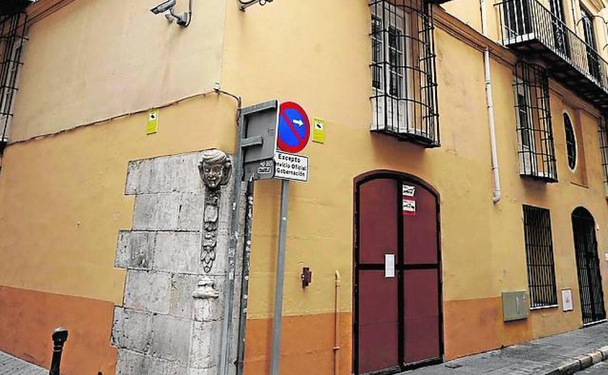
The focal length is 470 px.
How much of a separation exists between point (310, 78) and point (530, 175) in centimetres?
617

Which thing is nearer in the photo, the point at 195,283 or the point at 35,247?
the point at 195,283

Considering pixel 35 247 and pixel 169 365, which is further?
pixel 35 247

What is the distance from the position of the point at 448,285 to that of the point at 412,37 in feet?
14.2

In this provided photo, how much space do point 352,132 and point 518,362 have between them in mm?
4753

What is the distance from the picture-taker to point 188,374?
15.9ft

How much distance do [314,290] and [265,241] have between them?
0.97 metres

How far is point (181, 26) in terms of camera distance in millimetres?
6058

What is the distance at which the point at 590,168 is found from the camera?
43.0ft

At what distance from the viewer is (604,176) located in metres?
13.9

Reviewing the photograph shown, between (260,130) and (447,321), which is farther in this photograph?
(447,321)

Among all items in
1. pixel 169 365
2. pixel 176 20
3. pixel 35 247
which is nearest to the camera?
pixel 169 365

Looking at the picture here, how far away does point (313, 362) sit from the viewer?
5.76 m

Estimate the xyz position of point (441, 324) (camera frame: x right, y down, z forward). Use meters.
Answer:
(2.27, 2.26, 7.63)

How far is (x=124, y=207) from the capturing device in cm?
615

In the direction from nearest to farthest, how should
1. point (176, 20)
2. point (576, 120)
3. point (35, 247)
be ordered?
point (176, 20) < point (35, 247) < point (576, 120)

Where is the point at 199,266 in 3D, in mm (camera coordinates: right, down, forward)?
(-1117, 852, 5073)

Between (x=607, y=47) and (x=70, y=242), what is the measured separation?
17.5 meters

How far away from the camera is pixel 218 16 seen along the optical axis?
565cm

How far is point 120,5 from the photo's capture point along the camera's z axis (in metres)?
7.20

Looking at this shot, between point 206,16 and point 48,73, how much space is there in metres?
4.28

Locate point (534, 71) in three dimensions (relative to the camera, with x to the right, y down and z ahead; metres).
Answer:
(5.65, -2.84, 11.14)

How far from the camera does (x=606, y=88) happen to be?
13.7 metres
